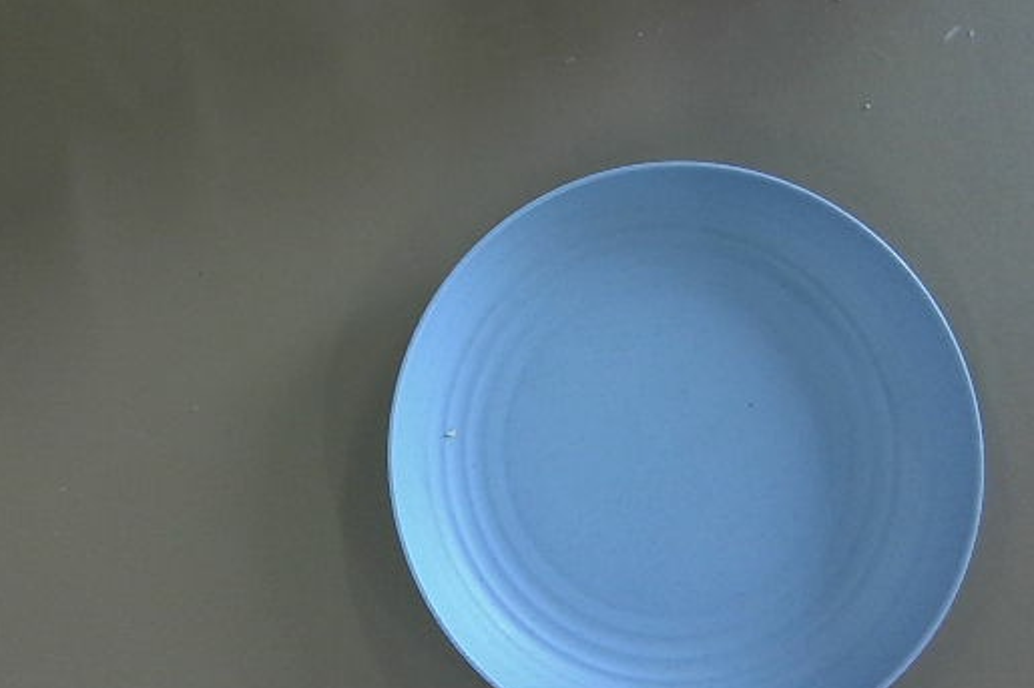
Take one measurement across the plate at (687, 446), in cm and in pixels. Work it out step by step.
Actual size ≈ 22.8 cm
Edge pixels: (390, 461), (982, 461)
Size in the image = 982 - 390 = 592 px
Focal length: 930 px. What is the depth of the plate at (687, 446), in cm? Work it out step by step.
Depth = focal length · actual size / size in the image = 930 · 22.8 / 592 = 35.8 cm
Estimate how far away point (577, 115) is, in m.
0.394
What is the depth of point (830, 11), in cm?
39.8
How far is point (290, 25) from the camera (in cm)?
39.8
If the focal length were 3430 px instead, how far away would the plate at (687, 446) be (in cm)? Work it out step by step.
Depth = focal length · actual size / size in the image = 3430 · 22.8 / 592 = 132.1 cm
